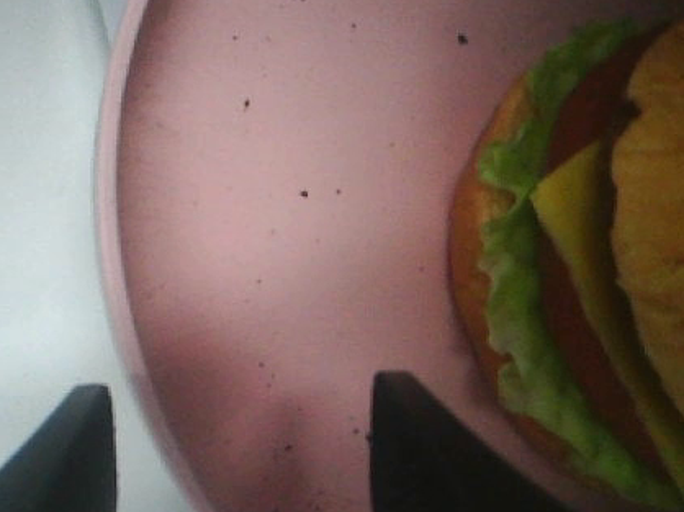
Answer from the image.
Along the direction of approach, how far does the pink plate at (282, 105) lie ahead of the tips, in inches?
3.2 inches

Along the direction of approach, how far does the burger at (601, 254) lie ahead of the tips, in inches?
2.1 inches

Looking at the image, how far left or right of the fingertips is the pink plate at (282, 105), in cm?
right: 1.3 centimetres

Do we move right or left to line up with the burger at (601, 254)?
right

